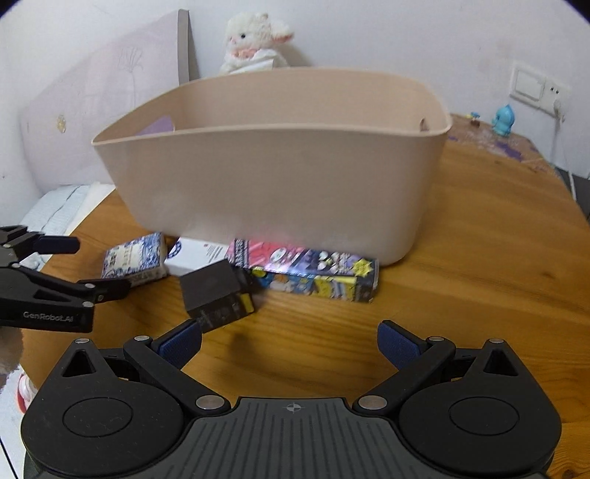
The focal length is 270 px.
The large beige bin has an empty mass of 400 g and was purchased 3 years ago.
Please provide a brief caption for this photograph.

Robot gripper before small boxes and a beige bin

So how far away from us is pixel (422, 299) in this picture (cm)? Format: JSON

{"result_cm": 19.2}

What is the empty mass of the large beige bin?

The empty mass of the large beige bin is 400 g.

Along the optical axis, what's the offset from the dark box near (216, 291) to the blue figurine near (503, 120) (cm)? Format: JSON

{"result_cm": 21.3}

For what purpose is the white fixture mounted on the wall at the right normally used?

Supplying electrical power

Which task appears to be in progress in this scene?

Handling small boxes near a bin

